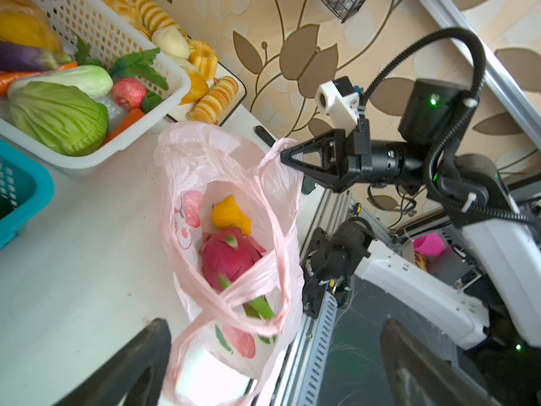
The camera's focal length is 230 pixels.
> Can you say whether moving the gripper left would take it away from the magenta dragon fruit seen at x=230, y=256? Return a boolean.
false
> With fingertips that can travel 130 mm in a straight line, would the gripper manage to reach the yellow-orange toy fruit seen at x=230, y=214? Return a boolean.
false
